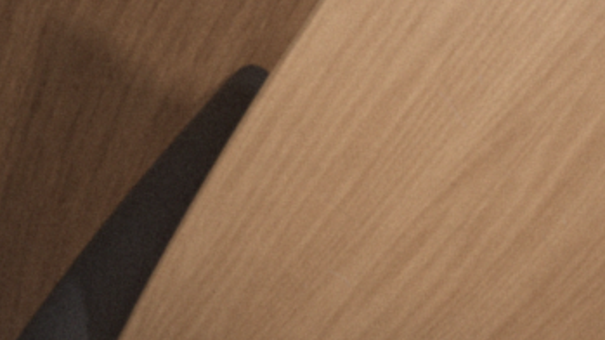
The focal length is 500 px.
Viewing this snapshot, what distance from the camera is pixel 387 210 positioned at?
0.212 m

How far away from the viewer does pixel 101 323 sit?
1.080 ft

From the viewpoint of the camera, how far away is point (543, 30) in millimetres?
172

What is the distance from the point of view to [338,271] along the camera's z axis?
0.228m

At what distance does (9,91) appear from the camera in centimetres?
106.1

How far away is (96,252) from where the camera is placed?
39.1cm

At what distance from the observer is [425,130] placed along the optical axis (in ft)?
0.640
